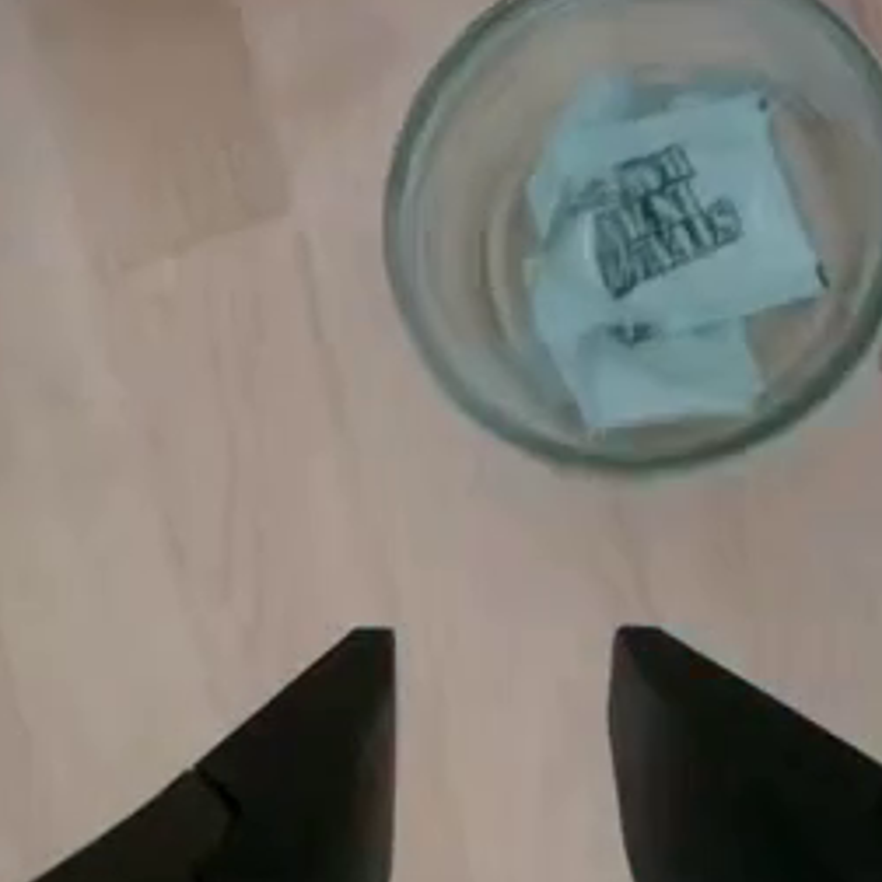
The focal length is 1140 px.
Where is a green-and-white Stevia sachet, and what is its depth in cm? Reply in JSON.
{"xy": [677, 246], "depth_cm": 17.2}
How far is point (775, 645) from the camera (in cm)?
20.3
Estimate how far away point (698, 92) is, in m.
0.168
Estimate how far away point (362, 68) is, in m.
0.220
